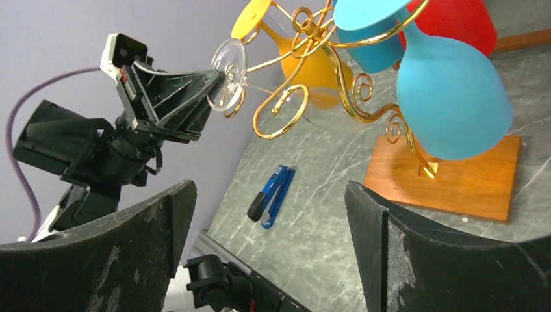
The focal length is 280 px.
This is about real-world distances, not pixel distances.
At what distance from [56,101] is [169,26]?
1.039 ft

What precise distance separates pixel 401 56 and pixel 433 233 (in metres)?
0.342

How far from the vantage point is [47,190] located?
1.939 feet

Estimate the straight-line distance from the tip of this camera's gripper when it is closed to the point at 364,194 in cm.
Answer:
5.2

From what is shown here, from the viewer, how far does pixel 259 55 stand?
2.963 feet

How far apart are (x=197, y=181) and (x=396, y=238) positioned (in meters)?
0.784

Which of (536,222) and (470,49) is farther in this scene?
(536,222)

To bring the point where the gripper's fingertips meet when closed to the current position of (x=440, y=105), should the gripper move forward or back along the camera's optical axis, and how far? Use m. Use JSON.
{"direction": "forward", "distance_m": 0.071}

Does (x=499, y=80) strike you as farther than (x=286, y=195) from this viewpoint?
No

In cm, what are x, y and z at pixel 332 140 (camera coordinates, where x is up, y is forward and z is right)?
(3.3, 64.0, 11.7)

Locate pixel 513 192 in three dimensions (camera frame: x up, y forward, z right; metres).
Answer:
(-0.050, 0.365, 0.306)

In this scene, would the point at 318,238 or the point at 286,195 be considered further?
the point at 286,195

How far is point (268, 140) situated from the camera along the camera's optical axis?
0.822 m

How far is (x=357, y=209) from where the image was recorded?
126 mm

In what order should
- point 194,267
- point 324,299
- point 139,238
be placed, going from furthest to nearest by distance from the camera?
1. point 194,267
2. point 324,299
3. point 139,238

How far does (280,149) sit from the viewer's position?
0.759 m

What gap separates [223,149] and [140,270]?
0.770 meters

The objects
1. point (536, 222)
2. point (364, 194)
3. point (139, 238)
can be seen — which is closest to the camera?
point (139, 238)

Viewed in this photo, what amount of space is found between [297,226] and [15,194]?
576 millimetres

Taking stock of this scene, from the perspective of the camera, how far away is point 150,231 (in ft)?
0.325

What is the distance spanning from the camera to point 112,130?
0.337 meters

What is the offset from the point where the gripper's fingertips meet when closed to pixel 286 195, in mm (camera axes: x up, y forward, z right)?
(-76, 511, 21)

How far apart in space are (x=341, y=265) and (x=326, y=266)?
31mm

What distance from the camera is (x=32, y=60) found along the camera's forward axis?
1.842 feet

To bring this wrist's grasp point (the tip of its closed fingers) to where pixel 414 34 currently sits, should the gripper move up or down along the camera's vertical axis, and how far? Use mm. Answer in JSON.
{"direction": "up", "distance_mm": 107}

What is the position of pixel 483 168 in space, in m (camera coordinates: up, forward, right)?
(-0.019, 0.386, 0.280)

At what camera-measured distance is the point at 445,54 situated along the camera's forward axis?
0.207 m
